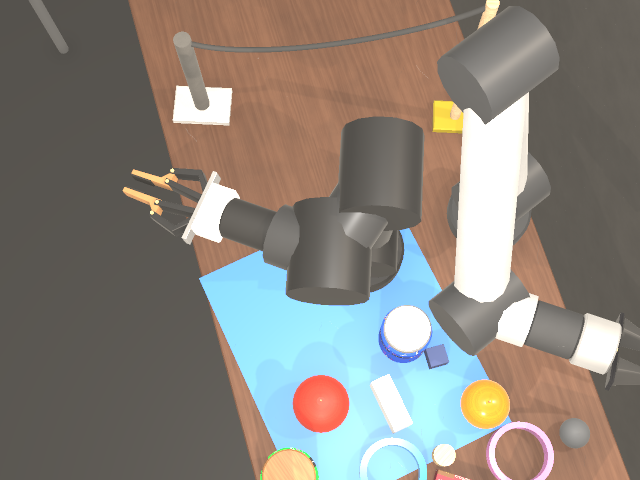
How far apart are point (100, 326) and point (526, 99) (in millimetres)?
1530

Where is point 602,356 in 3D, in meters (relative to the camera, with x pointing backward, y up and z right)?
(-1.173, -0.152, 0.368)

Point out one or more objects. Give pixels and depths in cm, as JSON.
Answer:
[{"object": "cylinder", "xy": [443, 455], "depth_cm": 128.4}]

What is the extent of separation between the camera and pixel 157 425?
7.386 feet

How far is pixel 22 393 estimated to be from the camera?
89.57 inches

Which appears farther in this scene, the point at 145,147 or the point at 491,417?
the point at 145,147

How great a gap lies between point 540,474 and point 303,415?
13.70 inches

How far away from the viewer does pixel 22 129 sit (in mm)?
2471

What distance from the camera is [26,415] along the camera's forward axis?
2.260 meters

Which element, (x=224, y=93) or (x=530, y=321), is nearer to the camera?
(x=530, y=321)

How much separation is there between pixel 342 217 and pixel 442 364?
0.399 meters

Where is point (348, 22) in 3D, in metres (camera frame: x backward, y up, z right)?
(-1.503, 0.363, 0.048)

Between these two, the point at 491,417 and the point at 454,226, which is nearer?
the point at 491,417

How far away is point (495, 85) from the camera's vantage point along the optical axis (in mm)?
1007

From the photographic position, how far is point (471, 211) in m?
1.127

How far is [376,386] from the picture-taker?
1.292 metres

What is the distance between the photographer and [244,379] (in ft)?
4.403

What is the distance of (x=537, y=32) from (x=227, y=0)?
0.662 meters
